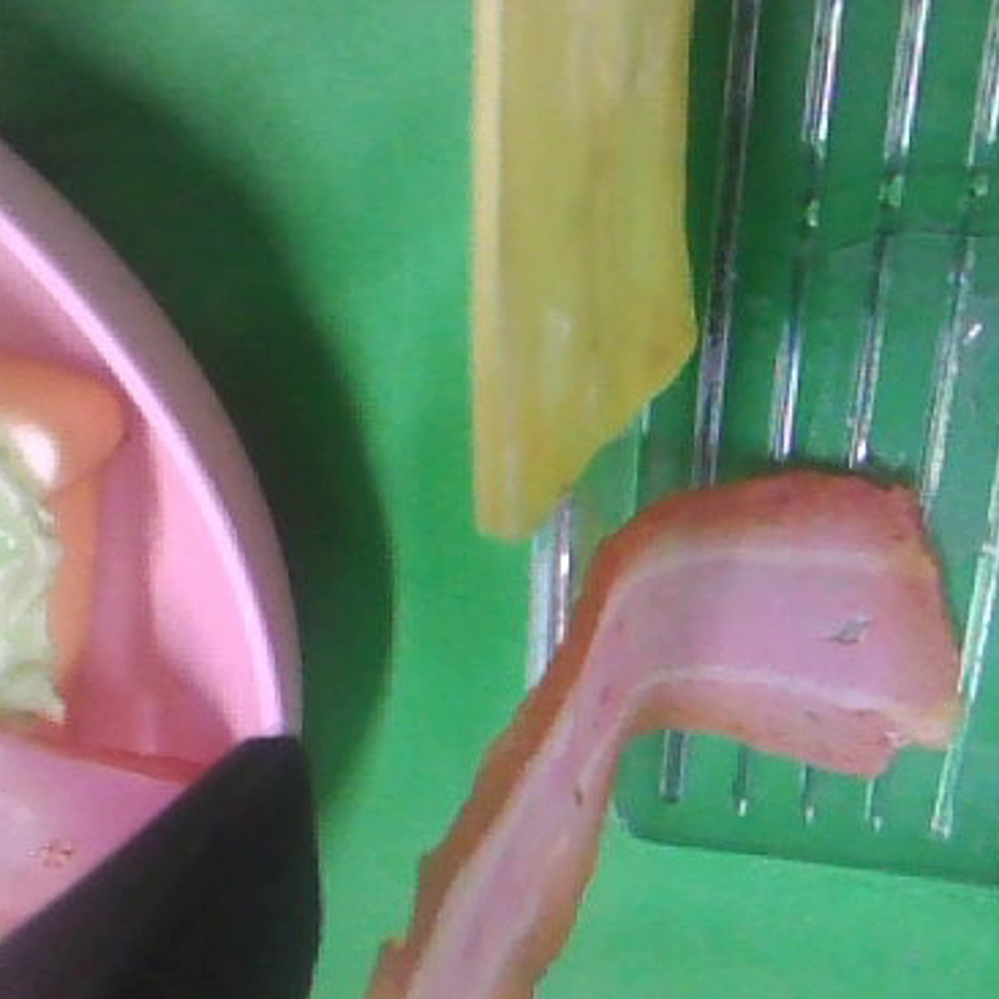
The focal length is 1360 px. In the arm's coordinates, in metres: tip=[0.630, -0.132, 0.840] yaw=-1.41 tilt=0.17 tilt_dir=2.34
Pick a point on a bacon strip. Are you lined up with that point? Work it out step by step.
Bacon strip: pixel (766, 613)
Going straight down, the gripper lands at: (709, 405)
Offset right in the image: about 0.010 m
Offset up in the image: about -0.031 m
Image right, in the arm's axes = (cos(yaw), sin(yaw)) = (cos(-1.41), sin(-1.41)) = (0.160, -0.987)
Image up, in the arm's axes = (-sin(yaw), cos(yaw)) = (0.987, 0.160)
Move = offset right * image right + offset up * image up = 0.010 * (0.160, -0.987) + (-0.031) * (0.987, 0.160) = (-0.029, -0.015) m
New position = tip + move = (0.630, -0.132) + (-0.029, -0.015) = (0.601, -0.147) m
Length of the move = sqrt((-0.029)^2 + (-0.015)^2) = 0.033 m
Lined up (within 0.02 m)? 0.033 >= 0.02, so no
